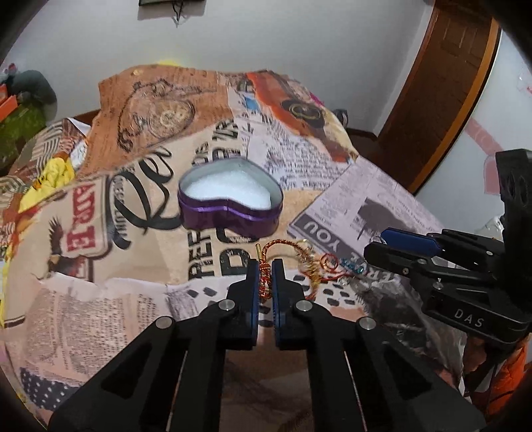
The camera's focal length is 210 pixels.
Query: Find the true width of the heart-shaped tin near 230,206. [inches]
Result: About 3.8 in
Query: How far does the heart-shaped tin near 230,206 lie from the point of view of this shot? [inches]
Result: About 6.8 in
